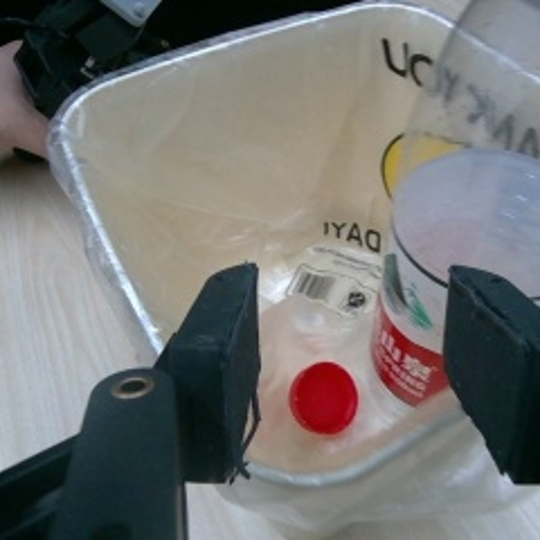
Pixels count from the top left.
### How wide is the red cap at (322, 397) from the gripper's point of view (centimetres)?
Roughly 3.0 cm.

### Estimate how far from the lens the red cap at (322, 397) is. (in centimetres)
Maybe 22.9 cm.

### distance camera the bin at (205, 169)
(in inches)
Close to 8.6 in.

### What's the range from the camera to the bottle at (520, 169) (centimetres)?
That's 11.6 cm.

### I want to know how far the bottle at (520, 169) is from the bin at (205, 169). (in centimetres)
14.3 cm or so.

